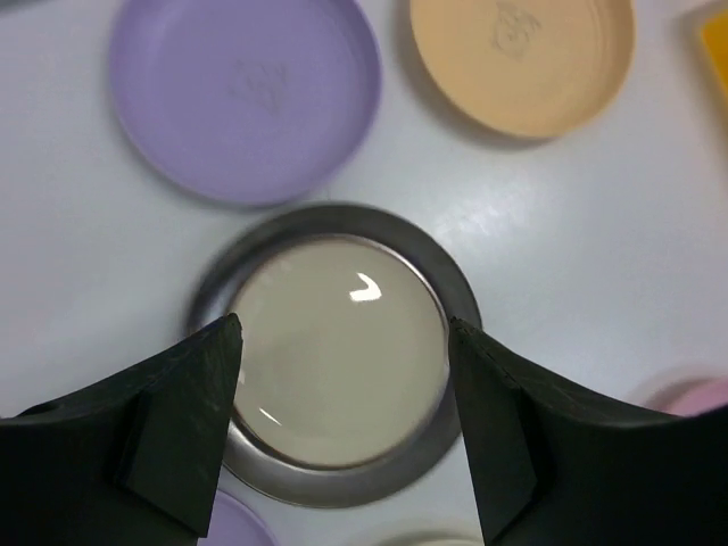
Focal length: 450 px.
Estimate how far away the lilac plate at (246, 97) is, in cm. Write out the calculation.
True size ≈ 19.3 cm
Edges: (114, 102), (378, 102)
Apparent size = 378 - 114 = 264 px
Distance = focal length * true size / apparent size = 450 * 19.3 / 264 = 32.9 cm
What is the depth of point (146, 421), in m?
0.082
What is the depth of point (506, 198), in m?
0.379
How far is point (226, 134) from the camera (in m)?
0.340
